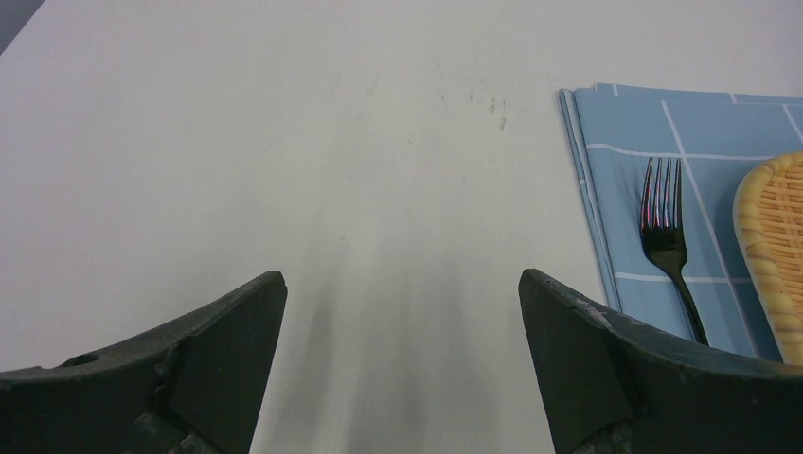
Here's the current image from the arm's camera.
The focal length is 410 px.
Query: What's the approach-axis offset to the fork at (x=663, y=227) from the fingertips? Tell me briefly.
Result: 6.0cm more.
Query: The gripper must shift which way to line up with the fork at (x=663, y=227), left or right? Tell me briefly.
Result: Should be right.
